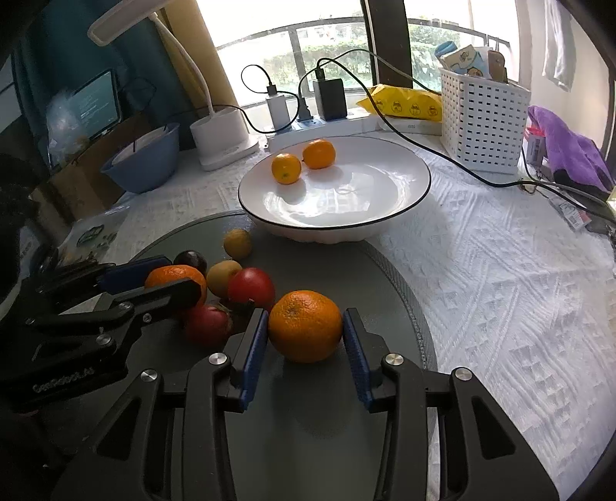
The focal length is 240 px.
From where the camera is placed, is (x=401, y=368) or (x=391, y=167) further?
(x=391, y=167)

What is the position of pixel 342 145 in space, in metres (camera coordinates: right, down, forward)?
(0.045, -0.128, 0.261)

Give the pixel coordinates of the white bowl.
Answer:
[404, 200]

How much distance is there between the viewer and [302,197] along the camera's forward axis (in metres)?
0.226

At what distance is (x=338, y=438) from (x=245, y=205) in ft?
0.574

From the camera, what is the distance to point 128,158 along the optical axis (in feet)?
0.885

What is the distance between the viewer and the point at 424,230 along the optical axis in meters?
0.176

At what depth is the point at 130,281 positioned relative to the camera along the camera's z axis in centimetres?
13.2

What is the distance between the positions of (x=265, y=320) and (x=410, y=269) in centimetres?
10.5

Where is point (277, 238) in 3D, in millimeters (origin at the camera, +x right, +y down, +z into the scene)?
(-23, -12, 200)

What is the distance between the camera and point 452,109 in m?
0.203

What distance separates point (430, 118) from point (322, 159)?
7.93 inches

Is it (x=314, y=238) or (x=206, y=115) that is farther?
(x=206, y=115)

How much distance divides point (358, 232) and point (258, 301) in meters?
0.076

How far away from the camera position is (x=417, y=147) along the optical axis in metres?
0.273

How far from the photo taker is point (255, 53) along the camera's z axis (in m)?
1.288

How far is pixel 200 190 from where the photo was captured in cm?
30.0

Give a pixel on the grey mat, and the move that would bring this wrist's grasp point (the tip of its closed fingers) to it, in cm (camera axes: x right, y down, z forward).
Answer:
(385, 284), offset (5.3, -1.5, 2.1)

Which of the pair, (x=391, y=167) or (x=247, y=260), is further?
(x=391, y=167)
